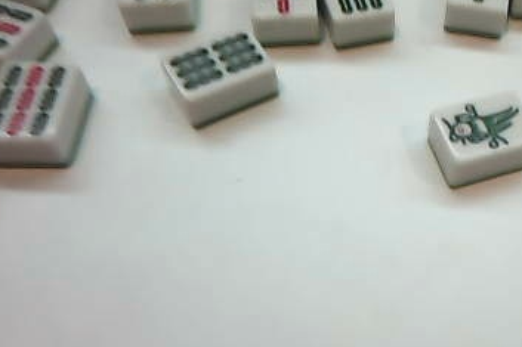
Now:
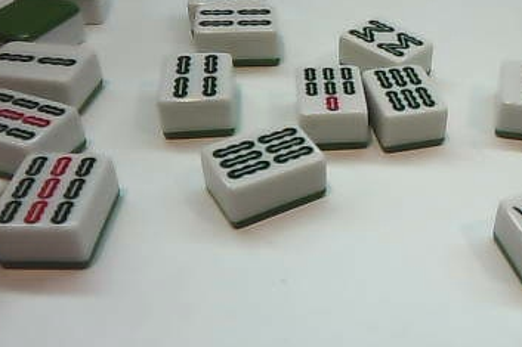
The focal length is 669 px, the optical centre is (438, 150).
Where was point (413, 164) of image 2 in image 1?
[361, 63]
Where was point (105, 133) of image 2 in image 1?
[74, 30]
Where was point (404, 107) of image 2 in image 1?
[352, 9]
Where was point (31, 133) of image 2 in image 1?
[4, 41]
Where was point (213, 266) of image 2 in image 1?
[177, 166]
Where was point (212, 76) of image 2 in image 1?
out of view
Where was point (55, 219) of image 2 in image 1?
[33, 131]
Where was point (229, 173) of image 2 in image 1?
[185, 83]
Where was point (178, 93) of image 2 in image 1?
out of view
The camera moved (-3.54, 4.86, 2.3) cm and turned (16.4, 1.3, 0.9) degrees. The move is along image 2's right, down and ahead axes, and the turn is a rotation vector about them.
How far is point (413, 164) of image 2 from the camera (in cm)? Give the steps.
Same point in image 1: (361, 63)
Lens distortion: small
With the camera's turn undone = (361, 63) rotated by (-16.4, -1.3, -0.9) degrees = (345, 257)
Parallax in y = 257 - 164 = 93 px
Pixels from centre = 257 - 150 = 107 px
Depth = (focal length * move down - pixels from centre * move ahead) / parallax = (669 * 4.86 - 107 * 2.3) / 93 = (3251.34 - 246.1) / 93 = 3005.24 / 93 = 32.3 cm
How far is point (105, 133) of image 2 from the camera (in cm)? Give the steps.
Same point in image 1: (74, 30)
Lens distortion: small
With the camera's turn undone = (74, 30) rotated by (-16.4, -1.3, -0.9) degrees = (57, 229)
Parallax in y = 229 - 133 = 96 px
Pixels from centre = 229 - 150 = 79 px
Depth = (focal length * move down - pixels from centre * move ahead) / parallax = (669 * 4.86 - 79 * 2.3) / 96 = (3251.34 - 181.7) / 96 = 3069.64 / 96 = 32.0 cm
